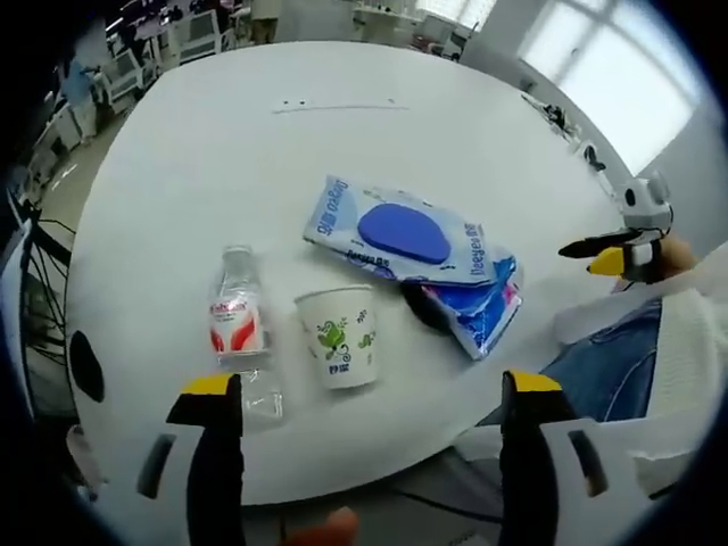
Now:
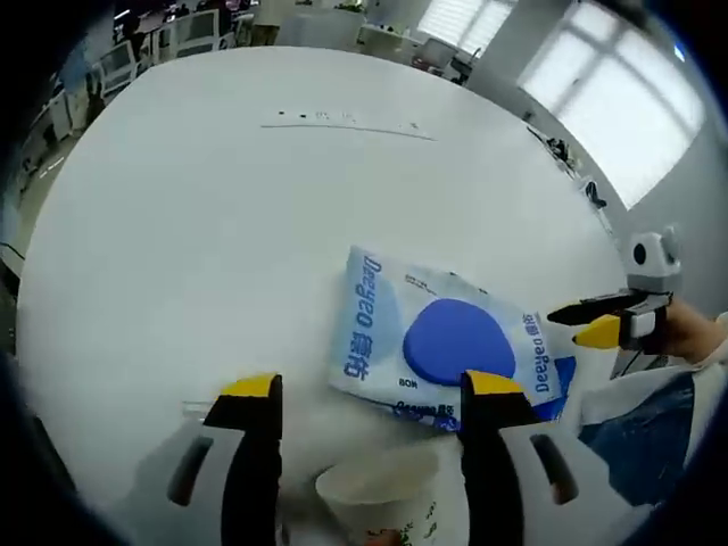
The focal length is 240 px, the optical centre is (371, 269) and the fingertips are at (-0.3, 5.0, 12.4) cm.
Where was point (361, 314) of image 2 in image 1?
[330, 204]
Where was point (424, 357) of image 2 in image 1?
[371, 232]
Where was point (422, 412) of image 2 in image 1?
[366, 260]
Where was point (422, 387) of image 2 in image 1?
[367, 247]
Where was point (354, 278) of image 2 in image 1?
[328, 188]
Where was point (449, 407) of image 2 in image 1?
[385, 261]
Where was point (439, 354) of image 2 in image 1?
[383, 232]
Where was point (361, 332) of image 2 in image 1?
[329, 213]
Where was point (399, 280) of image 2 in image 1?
[359, 192]
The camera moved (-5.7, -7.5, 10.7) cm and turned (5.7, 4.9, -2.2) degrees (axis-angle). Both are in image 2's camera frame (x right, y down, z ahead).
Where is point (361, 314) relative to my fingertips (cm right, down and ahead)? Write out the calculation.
Match in image 1: (330, 204)
Lens distortion: small
With the camera's turn undone = (330, 204) rotated by (-5.7, -4.9, 2.2) degrees = (312, 226)
Shift in y = 226 - 314 = -88 px
Pixels from centre = 226 - 269 = -43 px
Depth = (focal length × move down - pixels from centre × move ahead) / shift = (240 × (-7.5) - (-43) × 10.7) / (-88) = (-1800 - (-460.1)) / (-88) = -1339.9 / (-88) = 15.2 cm
Right of the camera = (x - centre x) × depth / focal length = (361 - 371) × 15.2 / 240 = -0.6 cm
Down from the camera = (y - centre y) × depth / focal length = (314 - 269) × 15.2 / 240 = 2.9 cm
Offset = (right, down, depth) - fingertips = (-0.6, 2.9, 15.2) - (-0.3, 5.0, 12.4) = (-0.3, -2.1, 2.8) cm
Between the fingers? no
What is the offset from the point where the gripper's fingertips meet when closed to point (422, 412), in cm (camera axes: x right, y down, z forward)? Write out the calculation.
Match in image 1: (366, 260)
Lens distortion: too large to triangulate
Depth by eye ≈ 13.0 cm
Right of the camera ≈ 3.2 cm
Down from the camera ≈ 9.0 cm
Offset = (right, down, depth) - fingertips = (3.2, 9.0, 13.0) - (-0.3, 5.0, 12.4) = (3.5, 4.0, 0.6) cm
Between the fingers? no
